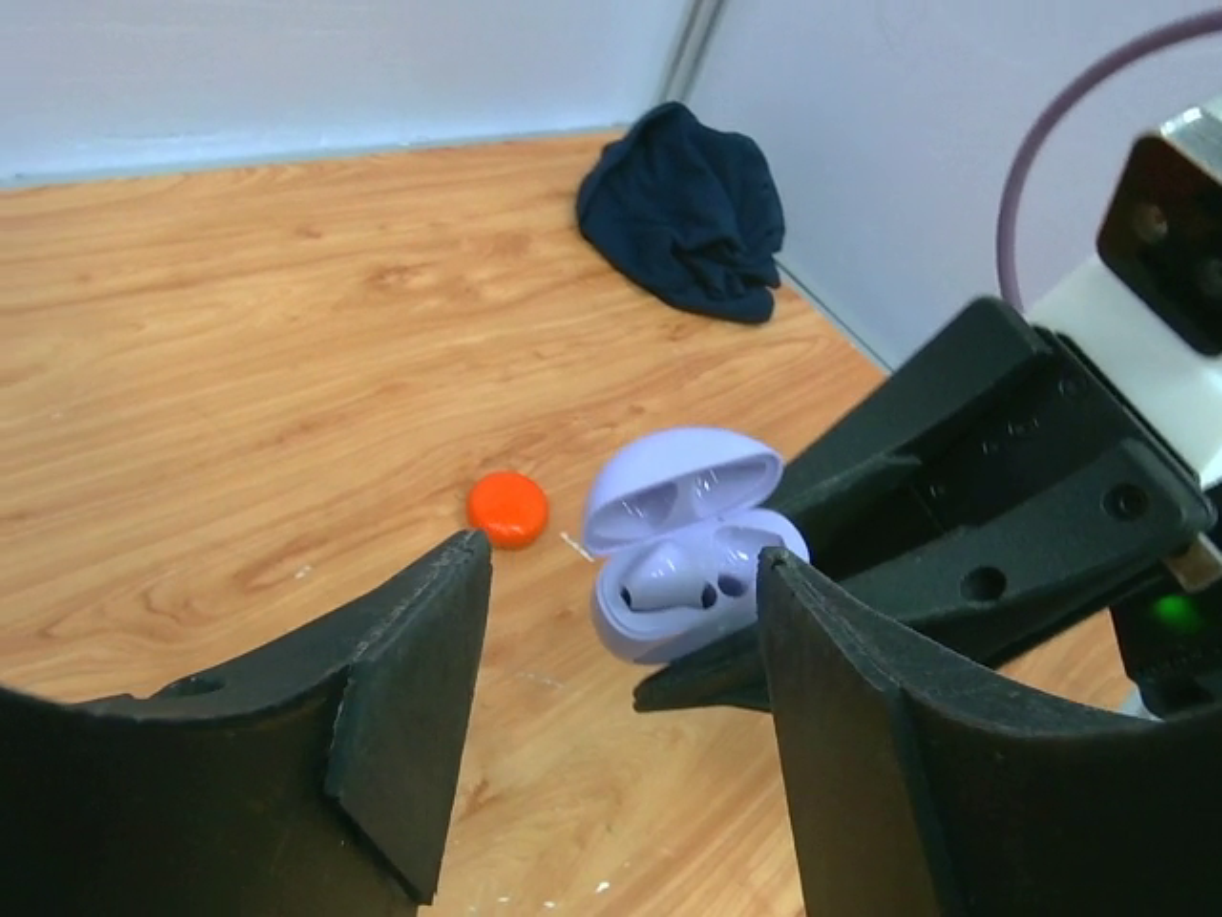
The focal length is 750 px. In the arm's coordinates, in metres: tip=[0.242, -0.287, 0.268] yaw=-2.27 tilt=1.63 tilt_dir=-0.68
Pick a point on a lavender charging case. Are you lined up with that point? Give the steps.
Lavender charging case: pixel (680, 533)
Going straight down, the gripper lands at: (615, 563)
Error right in the image: about 0.013 m
Error up in the image: about 0.008 m
Image right, in the arm's axes = (cos(yaw), sin(yaw)) = (cos(-2.27), sin(-2.27)) = (-0.644, -0.765)
Image up, in the arm's axes = (-sin(yaw), cos(yaw)) = (0.765, -0.644)
Move = error right * image right + error up * image up = 0.013 * (-0.644, -0.765) + 0.008 * (0.765, -0.644) = (-0.002, -0.015) m
New position = tip + move = (0.242, -0.287) + (-0.002, -0.015) = (0.240, -0.302) m
Distance to move = sqrt((-0.002)^2 + (-0.015)^2) = 0.015 m
Lined up (within 0.02 m)? 0.015 < 0.02, so yes
